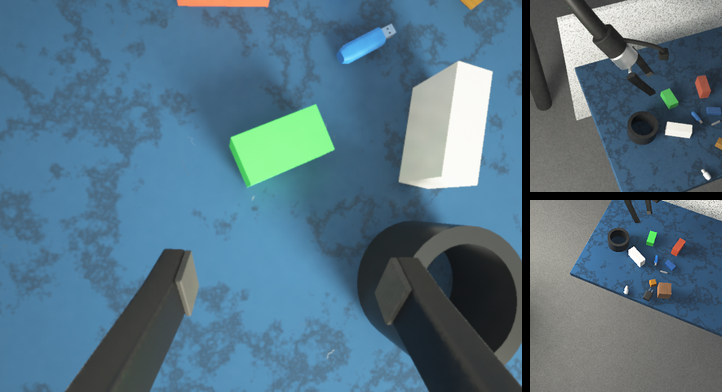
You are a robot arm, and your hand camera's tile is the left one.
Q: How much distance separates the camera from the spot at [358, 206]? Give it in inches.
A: Close to 8.2 in.
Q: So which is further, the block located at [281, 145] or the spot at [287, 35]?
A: Farther: the spot at [287, 35]
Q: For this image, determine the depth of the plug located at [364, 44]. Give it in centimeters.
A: 20.0 cm, roughly.
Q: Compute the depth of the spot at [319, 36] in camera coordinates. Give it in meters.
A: Around 0.206 m.
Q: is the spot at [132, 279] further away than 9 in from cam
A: nope
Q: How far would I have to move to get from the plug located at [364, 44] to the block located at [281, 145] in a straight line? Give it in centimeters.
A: About 11.2 cm.
